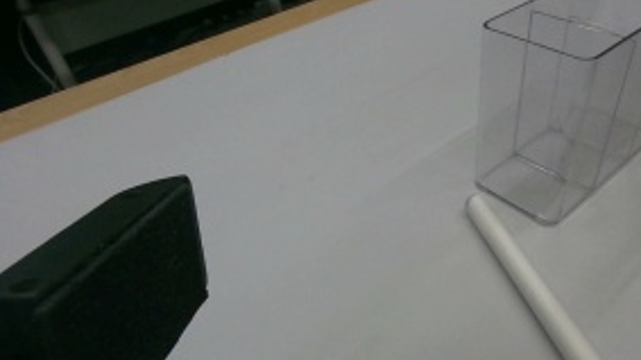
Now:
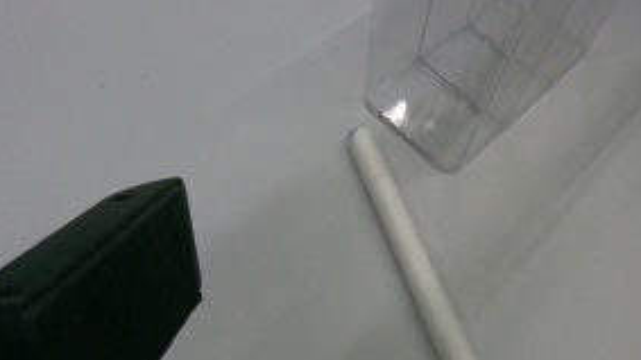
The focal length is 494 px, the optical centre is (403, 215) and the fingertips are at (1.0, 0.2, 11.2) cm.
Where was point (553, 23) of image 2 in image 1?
[608, 115]
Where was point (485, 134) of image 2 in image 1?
[576, 197]
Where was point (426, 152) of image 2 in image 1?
[530, 212]
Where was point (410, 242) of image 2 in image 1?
[525, 268]
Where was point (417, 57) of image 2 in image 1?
[513, 151]
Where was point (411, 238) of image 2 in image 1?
[525, 265]
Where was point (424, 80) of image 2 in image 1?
[521, 166]
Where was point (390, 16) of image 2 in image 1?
[490, 127]
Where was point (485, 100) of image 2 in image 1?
[570, 174]
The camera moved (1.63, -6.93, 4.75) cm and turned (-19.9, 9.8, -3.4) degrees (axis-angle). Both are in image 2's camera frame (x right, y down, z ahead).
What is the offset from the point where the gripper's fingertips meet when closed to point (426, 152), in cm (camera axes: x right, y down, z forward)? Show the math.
Same point in image 1: (530, 212)
Lens distortion: small
Without the rotation = (530, 212) rotated by (19.9, -9.8, 3.4) degrees = (452, 41)
Parallax in y = 41 - 152 = -111 px
Pixels from centre = 41 - 215 = -174 px
Depth = (focal length × move down - pixels from centre × move ahead) / parallax = (494 × (-6.93) - (-174) × 4.75) / (-111) = (-3423.42 - (-826.5)) / (-111) = -2596.92 / (-111) = 23.4 cm
Right of the camera = (x - centre x) × depth / focal length = (426 - 403) × 23.4 / 494 = 1.1 cm
Down from the camera = (y - centre y) × depth / focal length = (152 - 215) × 23.4 / 494 = -3.0 cm
Offset = (right, down, depth) - fingertips = (1.1, -3.0, 23.4) - (1.0, 0.2, 11.2) = (0.1, -3.2, 12.2) cm
Would closing now pinch that exact spot? no
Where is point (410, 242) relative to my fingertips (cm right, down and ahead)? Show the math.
Same point in image 1: (525, 268)
Lens distortion: small
Without the rotation = (525, 268) rotated by (19.9, -9.8, 3.4) degrees = (441, 99)
Parallax in y = 99 - 242 = -143 px
Pixels from centre = 99 - 215 = -116 px
Depth = (focal length × move down - pixels from centre × move ahead) / parallax = (494 × (-6.93) - (-116) × 4.75) / (-143) = (-3423.42 - (-551)) / (-143) = -2872.42 / (-143) = 20.1 cm
Right of the camera = (x - centre x) × depth / focal length = (410 - 403) × 20.1 / 494 = 0.3 cm
Down from the camera = (y - centre y) × depth / focal length = (242 - 215) × 20.1 / 494 = 1.1 cm
Offset = (right, down, depth) - fingertips = (0.3, 1.1, 20.1) - (1.0, 0.2, 11.2) = (-0.7, 0.9, 8.9) cm
Would closing now pinch that exact spot? no
